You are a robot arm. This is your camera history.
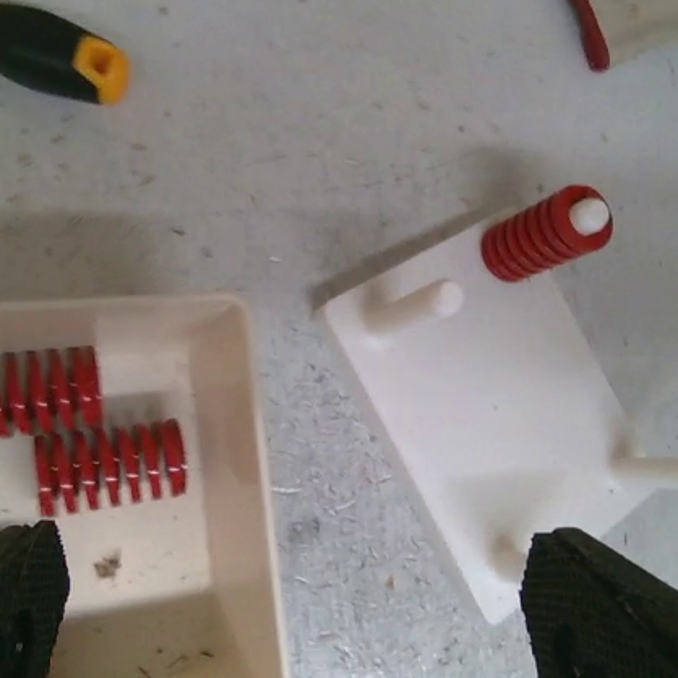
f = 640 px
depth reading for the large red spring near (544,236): 0.265 meters
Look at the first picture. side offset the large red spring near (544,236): right: 0.101 meters
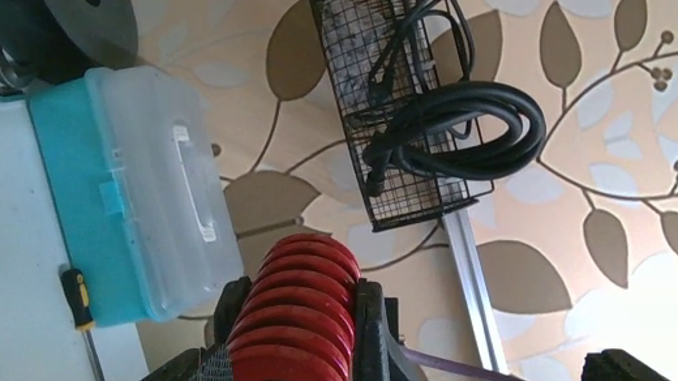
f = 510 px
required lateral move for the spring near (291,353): left
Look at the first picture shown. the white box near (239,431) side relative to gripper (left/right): left
